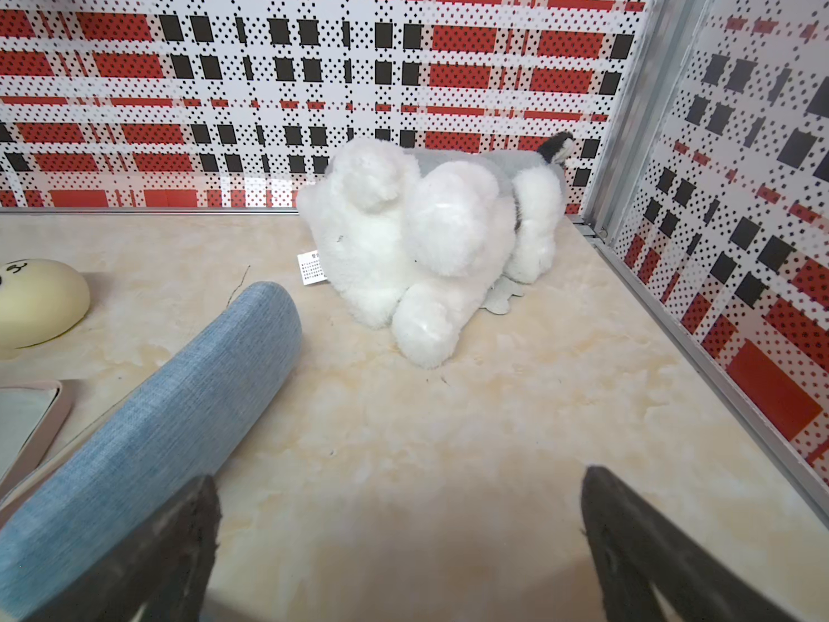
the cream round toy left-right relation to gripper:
Left
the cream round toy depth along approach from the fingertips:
0.172 m
